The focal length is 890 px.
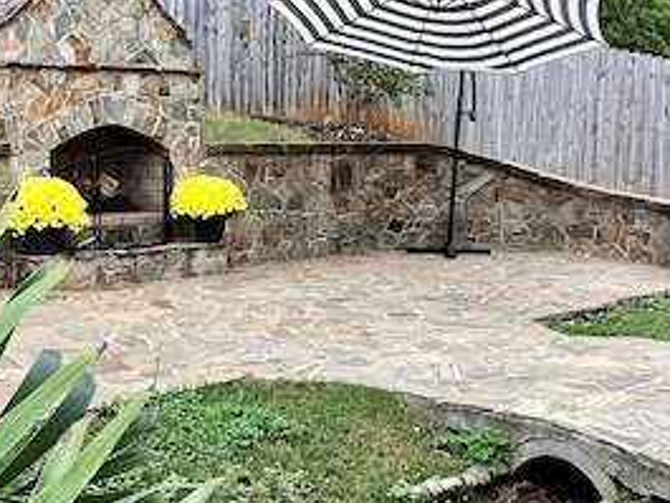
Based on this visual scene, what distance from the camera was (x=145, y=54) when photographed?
716cm

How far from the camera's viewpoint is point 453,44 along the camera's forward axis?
7.74m

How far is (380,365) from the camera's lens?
4.86 metres

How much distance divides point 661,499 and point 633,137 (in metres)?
6.78

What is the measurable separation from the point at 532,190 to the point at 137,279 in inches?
166

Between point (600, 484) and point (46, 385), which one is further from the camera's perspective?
point (600, 484)

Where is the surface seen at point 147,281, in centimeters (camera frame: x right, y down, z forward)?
(-149, 24, 701)

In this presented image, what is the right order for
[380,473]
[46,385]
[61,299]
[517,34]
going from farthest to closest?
[517,34], [61,299], [380,473], [46,385]

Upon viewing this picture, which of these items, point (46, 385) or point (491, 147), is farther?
point (491, 147)

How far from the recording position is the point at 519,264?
829 cm

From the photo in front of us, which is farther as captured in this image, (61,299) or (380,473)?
(61,299)

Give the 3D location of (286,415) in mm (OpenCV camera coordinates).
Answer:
(-219, 731, 3986)

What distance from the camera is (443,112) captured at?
34.7 ft

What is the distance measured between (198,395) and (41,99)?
3407 mm

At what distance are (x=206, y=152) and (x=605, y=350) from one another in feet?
12.7

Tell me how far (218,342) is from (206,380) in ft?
2.67

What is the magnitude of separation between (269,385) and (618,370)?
1893mm

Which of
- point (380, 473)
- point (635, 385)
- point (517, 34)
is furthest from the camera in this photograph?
point (517, 34)

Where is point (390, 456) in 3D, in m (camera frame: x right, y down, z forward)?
(0.22, 0.84, 3.71)

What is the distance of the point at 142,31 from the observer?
716 centimetres

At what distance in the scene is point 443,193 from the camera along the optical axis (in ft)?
30.7

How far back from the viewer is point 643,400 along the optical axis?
4307 mm

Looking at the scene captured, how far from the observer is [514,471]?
12.7ft
